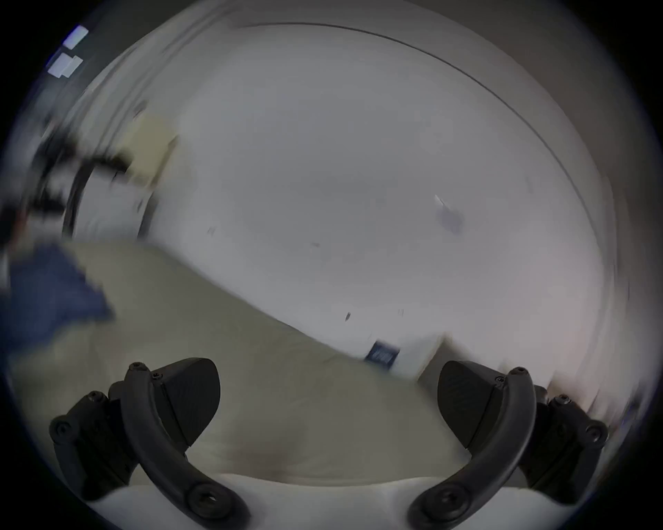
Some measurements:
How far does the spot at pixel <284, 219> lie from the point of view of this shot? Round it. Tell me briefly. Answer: The depth is 105 cm.
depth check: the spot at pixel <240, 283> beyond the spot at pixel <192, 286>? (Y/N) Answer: Y
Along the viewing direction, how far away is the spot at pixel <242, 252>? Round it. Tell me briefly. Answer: That's 105 cm.
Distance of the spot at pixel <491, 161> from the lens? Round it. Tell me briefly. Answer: Around 107 cm.
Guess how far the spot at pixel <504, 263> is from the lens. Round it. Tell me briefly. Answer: The spot at pixel <504, 263> sits about 111 cm away.
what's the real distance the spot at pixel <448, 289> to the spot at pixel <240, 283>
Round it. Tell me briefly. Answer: roughly 127 cm
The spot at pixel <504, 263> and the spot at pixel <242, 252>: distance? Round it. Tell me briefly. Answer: ~182 cm
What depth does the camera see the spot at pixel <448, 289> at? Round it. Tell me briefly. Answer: 110 cm, roughly.
